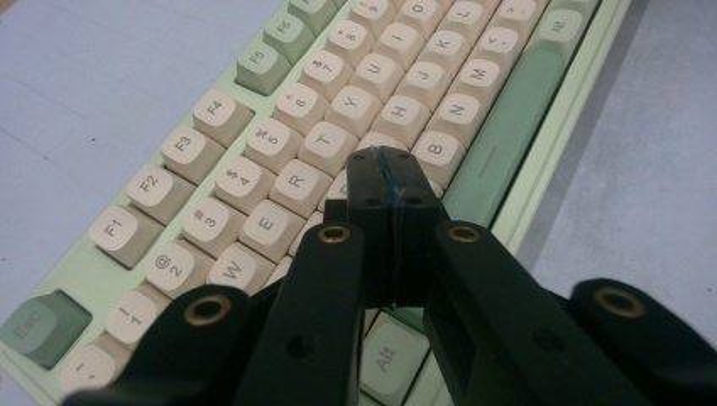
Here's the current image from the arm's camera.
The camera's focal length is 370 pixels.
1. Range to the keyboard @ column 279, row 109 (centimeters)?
around 14.2 cm
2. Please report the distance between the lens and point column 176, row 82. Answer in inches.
around 8.4 in
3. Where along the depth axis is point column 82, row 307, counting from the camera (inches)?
around 5.0 in
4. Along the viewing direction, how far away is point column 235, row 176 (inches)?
around 5.2 in
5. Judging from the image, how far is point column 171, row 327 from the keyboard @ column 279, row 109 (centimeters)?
around 10.1 cm
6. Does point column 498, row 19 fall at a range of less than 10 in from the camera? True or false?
true
